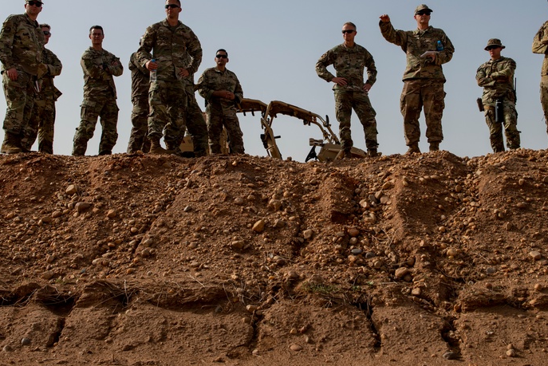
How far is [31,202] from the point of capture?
6.61 metres

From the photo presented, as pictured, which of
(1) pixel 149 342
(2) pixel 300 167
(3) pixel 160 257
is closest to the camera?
(1) pixel 149 342

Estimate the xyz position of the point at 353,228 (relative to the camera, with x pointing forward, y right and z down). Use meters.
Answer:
(5.97, 0.70, 0.40)

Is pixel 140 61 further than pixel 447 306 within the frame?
Yes

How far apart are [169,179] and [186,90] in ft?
5.16

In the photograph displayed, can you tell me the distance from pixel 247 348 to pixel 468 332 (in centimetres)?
155

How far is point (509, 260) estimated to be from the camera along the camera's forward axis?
5504mm

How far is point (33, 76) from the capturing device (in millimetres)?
8052

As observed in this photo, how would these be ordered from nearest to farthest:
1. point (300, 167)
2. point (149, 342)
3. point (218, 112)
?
1. point (149, 342)
2. point (300, 167)
3. point (218, 112)

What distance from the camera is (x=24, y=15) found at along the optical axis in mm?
8070

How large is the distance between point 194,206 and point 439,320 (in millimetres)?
2522

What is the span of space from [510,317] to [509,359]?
1.51ft

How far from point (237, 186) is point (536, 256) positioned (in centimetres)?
276

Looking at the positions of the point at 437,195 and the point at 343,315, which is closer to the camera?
the point at 343,315

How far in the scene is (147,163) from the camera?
23.4 ft

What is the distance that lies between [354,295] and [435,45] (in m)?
4.22

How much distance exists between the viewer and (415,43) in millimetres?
8274

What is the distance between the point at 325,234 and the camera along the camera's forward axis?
5.89m

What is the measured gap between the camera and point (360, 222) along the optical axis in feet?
20.1

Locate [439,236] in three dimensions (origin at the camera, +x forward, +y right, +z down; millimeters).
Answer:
(5848, 1426, 457)

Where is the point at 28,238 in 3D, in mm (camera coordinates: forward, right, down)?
(6098, -2217, 495)

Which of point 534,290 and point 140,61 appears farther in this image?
point 140,61

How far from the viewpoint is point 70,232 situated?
615 cm
